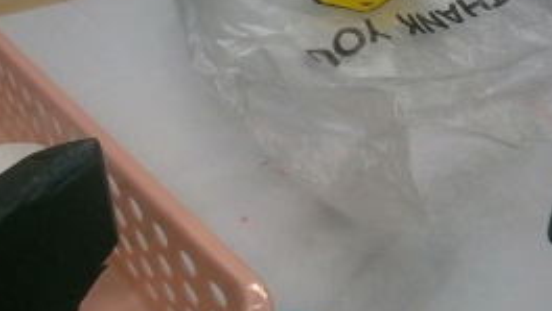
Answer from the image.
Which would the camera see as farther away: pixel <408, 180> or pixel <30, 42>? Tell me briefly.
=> pixel <30, 42>
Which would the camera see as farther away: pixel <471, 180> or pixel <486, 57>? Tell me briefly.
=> pixel <486, 57>
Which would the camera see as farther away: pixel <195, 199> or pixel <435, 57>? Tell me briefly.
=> pixel <435, 57>
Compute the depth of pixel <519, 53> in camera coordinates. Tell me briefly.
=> Looks like 14.4 inches.
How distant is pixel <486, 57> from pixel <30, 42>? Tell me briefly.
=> Estimated: 14.2 inches.
